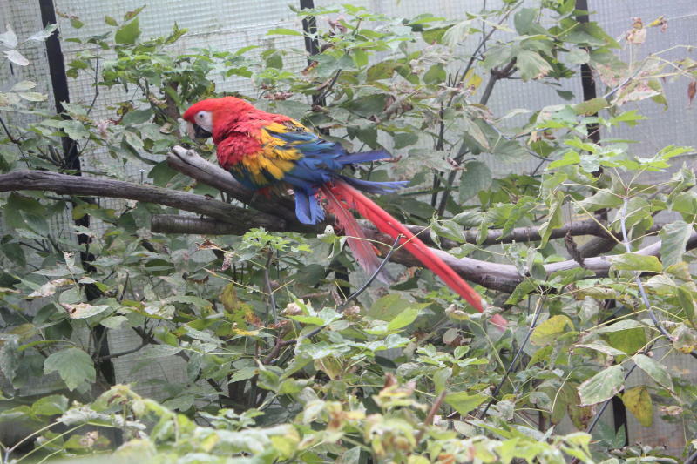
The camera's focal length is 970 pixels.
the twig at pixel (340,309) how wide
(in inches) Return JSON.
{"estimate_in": 0.3}
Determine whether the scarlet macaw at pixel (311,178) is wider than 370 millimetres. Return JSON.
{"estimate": false}
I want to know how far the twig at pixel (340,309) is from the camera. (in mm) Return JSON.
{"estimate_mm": 1819}
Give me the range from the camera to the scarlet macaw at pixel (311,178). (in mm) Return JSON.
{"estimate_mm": 2199}
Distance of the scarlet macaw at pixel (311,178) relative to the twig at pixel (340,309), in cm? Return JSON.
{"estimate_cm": 47.0}
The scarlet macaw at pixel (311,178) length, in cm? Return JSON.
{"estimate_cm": 86.1}
